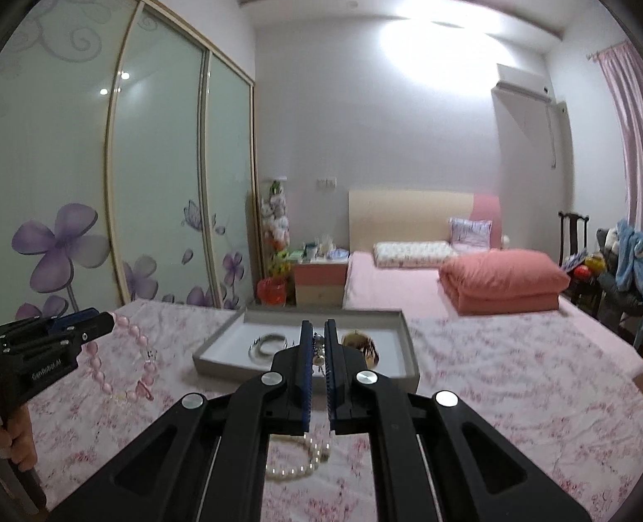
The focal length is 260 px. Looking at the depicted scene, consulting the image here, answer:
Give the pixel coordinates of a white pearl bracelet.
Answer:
(298, 463)

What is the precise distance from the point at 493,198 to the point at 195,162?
8.161 ft

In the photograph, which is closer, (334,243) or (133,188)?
(133,188)

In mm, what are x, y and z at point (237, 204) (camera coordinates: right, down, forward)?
(-697, -470, 2019)

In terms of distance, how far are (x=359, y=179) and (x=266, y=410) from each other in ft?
7.551

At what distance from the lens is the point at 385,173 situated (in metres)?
2.154

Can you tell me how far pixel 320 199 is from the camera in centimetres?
229.9

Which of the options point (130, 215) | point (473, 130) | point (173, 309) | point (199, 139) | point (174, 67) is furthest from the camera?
point (473, 130)

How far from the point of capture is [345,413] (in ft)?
0.216

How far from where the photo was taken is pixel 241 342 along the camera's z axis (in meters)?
0.438

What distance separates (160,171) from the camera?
113.6 centimetres

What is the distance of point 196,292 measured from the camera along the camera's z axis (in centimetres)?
150.9

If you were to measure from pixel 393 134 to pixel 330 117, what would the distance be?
0.600m

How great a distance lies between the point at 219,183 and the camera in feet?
5.643

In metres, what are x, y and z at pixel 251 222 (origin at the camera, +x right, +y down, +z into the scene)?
(-0.647, -0.358, 2.299)

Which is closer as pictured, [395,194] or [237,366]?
[237,366]

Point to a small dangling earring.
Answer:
(318, 355)

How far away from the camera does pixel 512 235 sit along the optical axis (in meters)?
2.044

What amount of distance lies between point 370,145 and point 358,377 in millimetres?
2347
